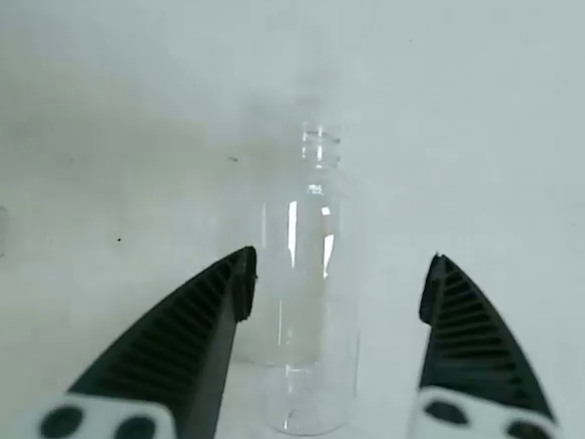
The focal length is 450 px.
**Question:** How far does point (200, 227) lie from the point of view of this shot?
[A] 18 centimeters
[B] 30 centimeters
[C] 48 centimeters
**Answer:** [A]

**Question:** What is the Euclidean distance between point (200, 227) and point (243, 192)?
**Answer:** 2 centimeters

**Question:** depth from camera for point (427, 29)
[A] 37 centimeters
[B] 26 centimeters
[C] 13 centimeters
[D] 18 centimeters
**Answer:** [D]

